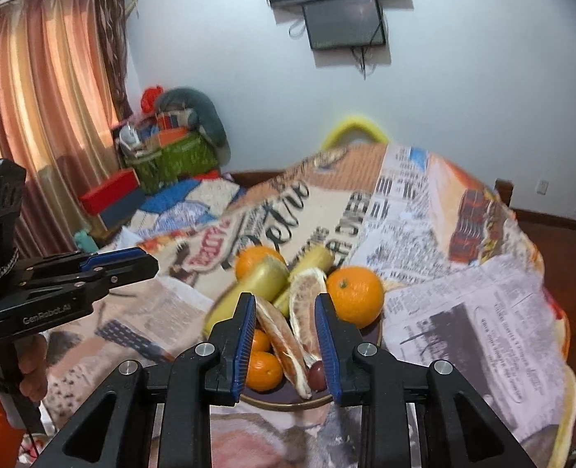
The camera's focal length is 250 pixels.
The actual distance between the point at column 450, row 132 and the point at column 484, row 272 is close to 47 inches.
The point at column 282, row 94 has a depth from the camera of 53 inches.
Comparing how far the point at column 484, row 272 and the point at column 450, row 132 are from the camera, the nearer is the point at column 484, row 272.
